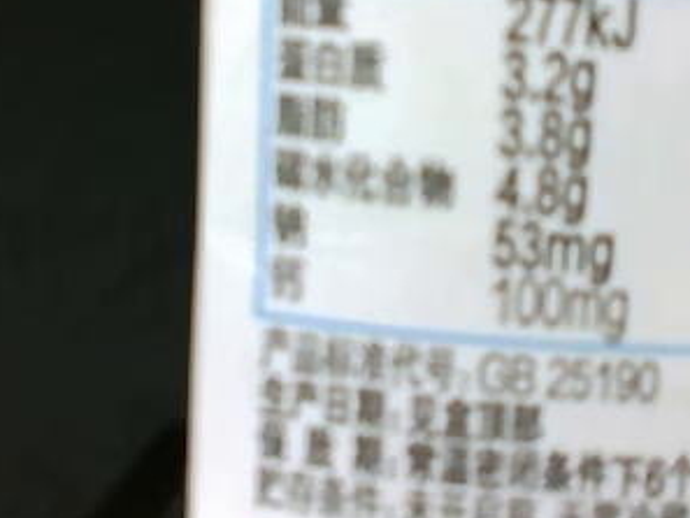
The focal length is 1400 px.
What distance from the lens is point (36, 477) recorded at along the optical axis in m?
0.369

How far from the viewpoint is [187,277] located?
1.198ft

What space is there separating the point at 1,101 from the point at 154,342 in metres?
0.076

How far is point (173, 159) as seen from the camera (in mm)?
367

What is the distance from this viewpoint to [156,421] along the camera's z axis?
0.365m

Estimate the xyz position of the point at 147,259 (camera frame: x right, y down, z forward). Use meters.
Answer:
(-0.051, 0.000, 0.367)

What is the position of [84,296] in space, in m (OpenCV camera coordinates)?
(-0.067, 0.009, 0.369)

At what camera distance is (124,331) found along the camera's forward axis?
36.7 cm

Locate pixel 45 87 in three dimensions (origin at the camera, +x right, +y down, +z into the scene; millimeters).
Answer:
(-79, -45, 373)

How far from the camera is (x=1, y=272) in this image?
1.224 ft

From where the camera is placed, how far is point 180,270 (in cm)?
36.5

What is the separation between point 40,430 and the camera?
370 mm

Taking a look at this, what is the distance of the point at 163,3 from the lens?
14.53 inches
